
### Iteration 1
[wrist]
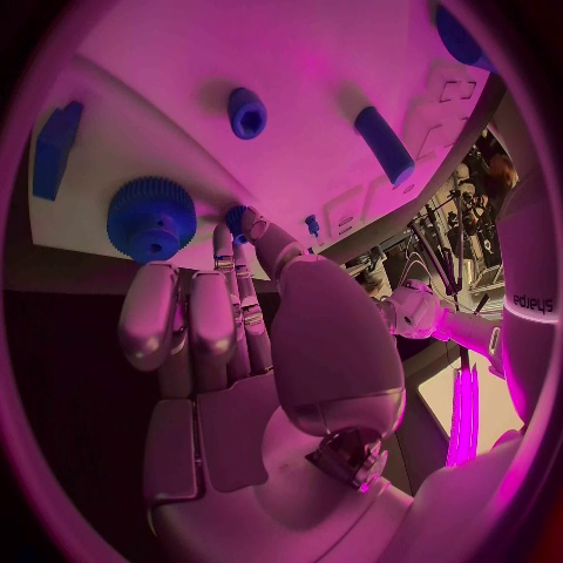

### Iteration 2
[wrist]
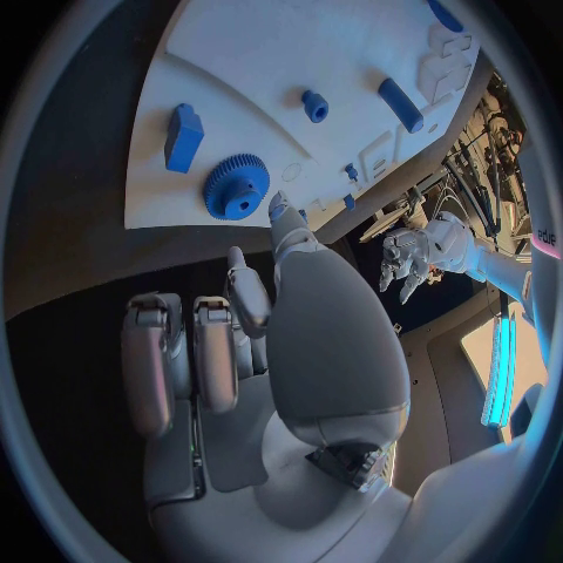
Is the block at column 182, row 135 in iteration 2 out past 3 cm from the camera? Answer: Yes
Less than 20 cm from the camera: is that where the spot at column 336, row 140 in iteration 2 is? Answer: Yes

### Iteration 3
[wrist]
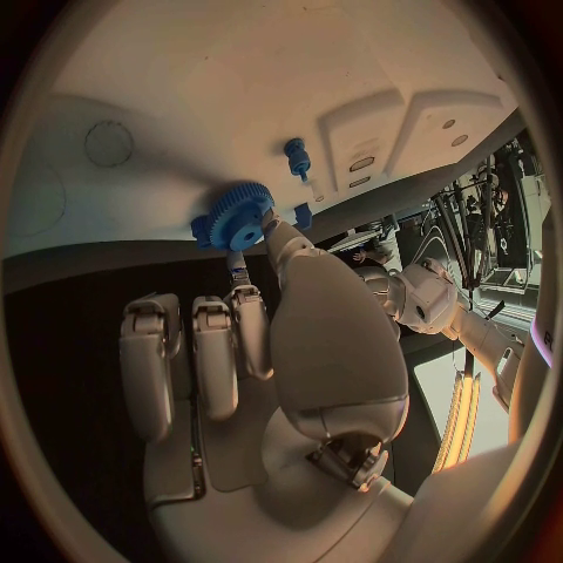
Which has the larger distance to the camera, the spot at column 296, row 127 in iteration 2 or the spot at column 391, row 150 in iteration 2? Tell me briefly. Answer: I think the spot at column 391, row 150 in iteration 2.
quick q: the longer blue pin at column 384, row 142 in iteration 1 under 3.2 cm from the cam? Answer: No

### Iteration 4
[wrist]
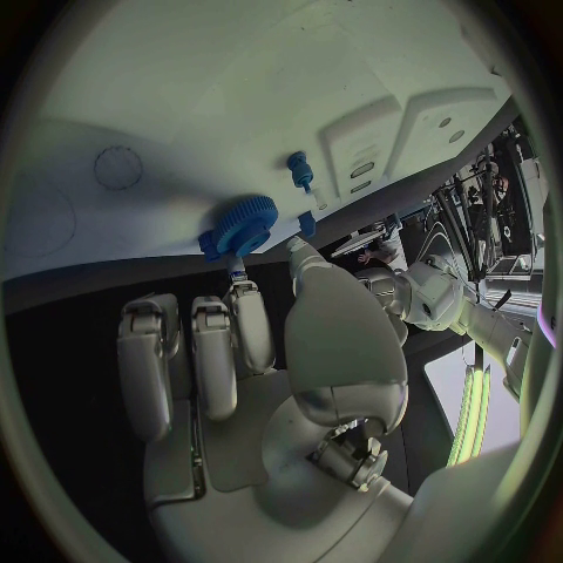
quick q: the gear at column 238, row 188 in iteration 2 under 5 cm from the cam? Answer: No

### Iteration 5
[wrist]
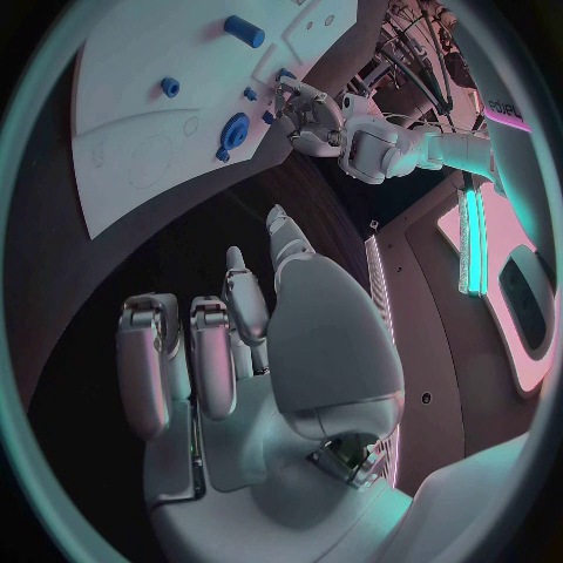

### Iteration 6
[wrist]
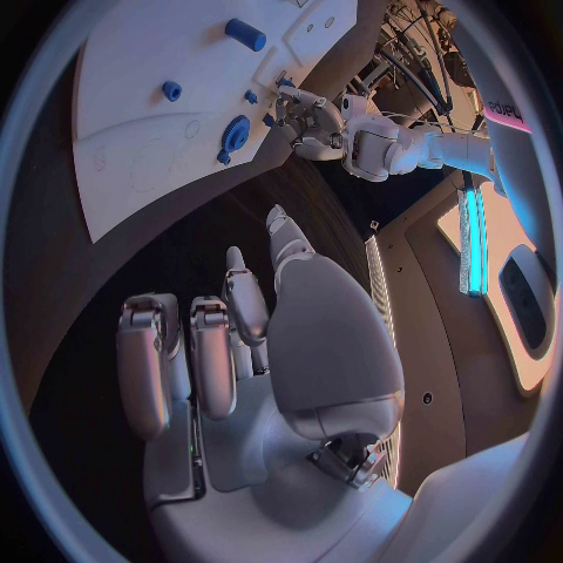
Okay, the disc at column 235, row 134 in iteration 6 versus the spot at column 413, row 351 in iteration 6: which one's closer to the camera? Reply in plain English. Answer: The disc at column 235, row 134 in iteration 6, by the look of it.
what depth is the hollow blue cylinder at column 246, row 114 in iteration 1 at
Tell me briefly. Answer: 4.1 cm from the camera.
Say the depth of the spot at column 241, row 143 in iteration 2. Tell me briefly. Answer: Roughly 9.7 cm from the viewpoint.
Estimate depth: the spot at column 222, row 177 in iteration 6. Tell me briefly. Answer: 33.7 cm.
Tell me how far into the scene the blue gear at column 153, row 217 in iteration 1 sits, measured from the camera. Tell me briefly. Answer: Depth: 7.0 cm.
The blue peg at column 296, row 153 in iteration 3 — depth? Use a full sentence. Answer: The camera is 8.6 cm from the blue peg at column 296, row 153 in iteration 3.
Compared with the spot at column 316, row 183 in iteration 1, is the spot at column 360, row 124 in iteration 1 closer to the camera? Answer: Yes
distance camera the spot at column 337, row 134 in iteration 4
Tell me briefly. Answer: Depth: 7.4 cm.
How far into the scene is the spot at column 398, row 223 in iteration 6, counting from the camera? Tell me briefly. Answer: Depth: 212.6 cm.
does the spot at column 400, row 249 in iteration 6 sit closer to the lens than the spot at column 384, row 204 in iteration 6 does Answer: Yes
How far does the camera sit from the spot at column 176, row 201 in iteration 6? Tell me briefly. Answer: 24.2 cm or so.
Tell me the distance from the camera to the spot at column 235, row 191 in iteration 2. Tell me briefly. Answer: That's 11.3 cm.
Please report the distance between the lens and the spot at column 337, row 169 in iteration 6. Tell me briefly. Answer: Looks like 220.5 cm.
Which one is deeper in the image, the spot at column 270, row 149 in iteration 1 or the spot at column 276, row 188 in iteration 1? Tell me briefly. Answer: That's the spot at column 276, row 188 in iteration 1.
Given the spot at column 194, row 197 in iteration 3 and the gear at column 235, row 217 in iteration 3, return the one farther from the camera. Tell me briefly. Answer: Probably the gear at column 235, row 217 in iteration 3.
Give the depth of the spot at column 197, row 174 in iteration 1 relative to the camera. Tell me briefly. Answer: 7.9 cm from the camera.
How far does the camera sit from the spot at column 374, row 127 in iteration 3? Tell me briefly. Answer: 7.1 cm.
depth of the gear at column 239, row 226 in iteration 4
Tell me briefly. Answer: Estimated at 12.0 cm.
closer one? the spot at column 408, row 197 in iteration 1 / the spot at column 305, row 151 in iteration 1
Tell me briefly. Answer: The spot at column 305, row 151 in iteration 1, it seems.
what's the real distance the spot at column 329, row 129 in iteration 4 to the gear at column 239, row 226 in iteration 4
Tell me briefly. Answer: Looks like 8.4 cm.
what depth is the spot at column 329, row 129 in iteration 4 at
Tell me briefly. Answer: Close to 7.4 cm.
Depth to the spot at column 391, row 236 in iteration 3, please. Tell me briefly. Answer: 122.0 cm.
